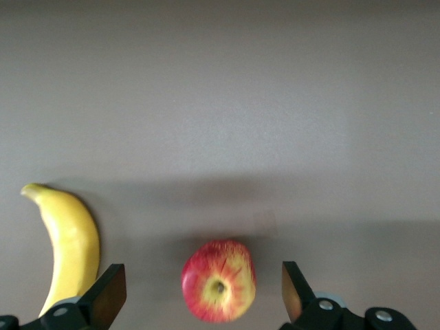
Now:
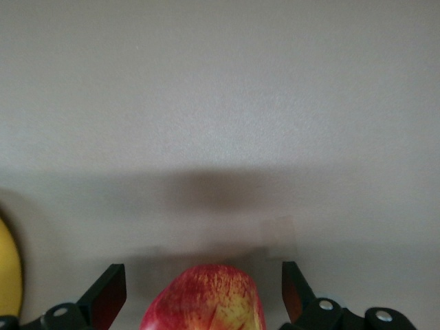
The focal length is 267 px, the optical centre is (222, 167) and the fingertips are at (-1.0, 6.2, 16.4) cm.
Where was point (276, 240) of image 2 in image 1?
[264, 226]
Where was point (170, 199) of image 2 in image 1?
[195, 198]
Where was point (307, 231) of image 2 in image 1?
[284, 220]
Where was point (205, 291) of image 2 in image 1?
[219, 251]
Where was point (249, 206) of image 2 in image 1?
[246, 203]
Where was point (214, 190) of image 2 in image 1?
[223, 192]
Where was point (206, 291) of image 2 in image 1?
[220, 251]
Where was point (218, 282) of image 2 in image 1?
[227, 247]
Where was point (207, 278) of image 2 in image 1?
[220, 245]
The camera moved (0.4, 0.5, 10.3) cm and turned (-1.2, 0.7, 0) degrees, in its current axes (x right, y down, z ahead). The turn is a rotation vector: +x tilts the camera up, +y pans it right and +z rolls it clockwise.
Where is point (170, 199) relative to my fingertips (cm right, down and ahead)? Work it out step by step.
In image 1: (195, 198)
Lens distortion: small
With the camera's turn undone = (195, 198) rotated by (1.2, -0.7, 0) degrees = (192, 192)
Shift in x = 192 - 170 = 22 px
Pixels from centre = 192 - 222 = -30 px
Depth = (focal length * move right - pixels from centre * move ahead) / shift = (267 * 0.4 - (-30) * 10.3) / 22 = (106.8 - (-309)) / 22 = 415.8 / 22 = 18.9 cm
Right of the camera = (x - centre x) * depth / focal length = (170 - 222) * 18.9 / 267 = -3.7 cm
Down from the camera = (y - centre y) * depth / focal length = (199 - 167) * 18.9 / 267 = 2.3 cm
From the fingertips = (right, down, depth) - fingertips = (-3.7, 2.3, 18.9) - (-1.0, 6.2, 16.4) = (-2.7, -3.9, 2.5) cm
Would the fingertips close on that exact spot? no
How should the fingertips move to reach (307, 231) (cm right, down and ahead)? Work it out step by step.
In image 1: (284, 220)
Lens distortion: small
With the camera's turn undone = (284, 220) rotated by (1.2, -0.7, 0) degrees = (280, 214)
Shift in x = 280 - 307 = -27 px
Pixels from centre = 280 - 222 = 58 px
Depth = (focal length * move right - pixels from centre * move ahead) / shift = (267 * 0.4 - 58 * 10.3) / (-27) = (106.8 - 597.4) / (-27) = -490.6 / (-27) = 18.2 cm
Right of the camera = (x - centre x) * depth / focal length = (307 - 222) * 18.2 / 267 = 5.8 cm
Down from the camera = (y - centre y) * depth / focal length = (231 - 167) * 18.2 / 267 = 4.4 cm
From the fingertips = (right, down, depth) - fingertips = (5.8, 4.4, 18.2) - (-1.0, 6.2, 16.4) = (6.8, -1.8, 1.8) cm
Would the fingertips close on that exact spot? no
